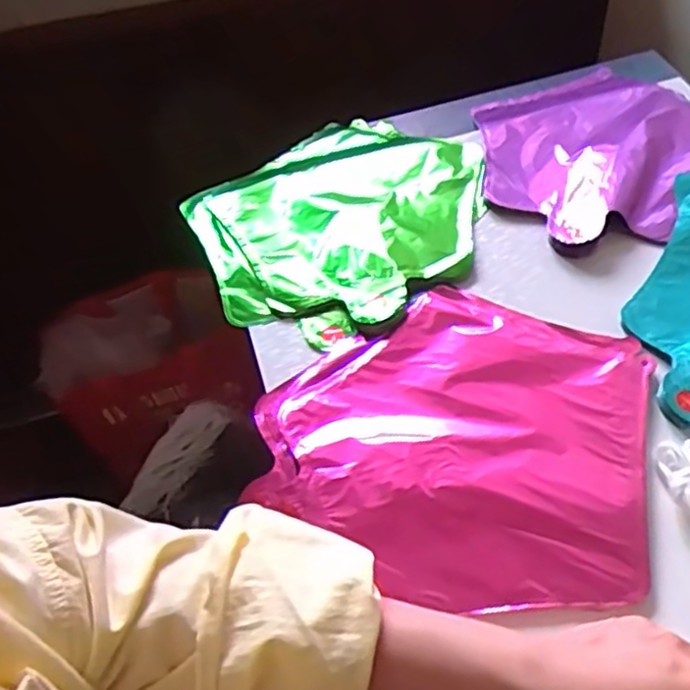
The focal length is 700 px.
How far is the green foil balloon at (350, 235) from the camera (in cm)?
60.4
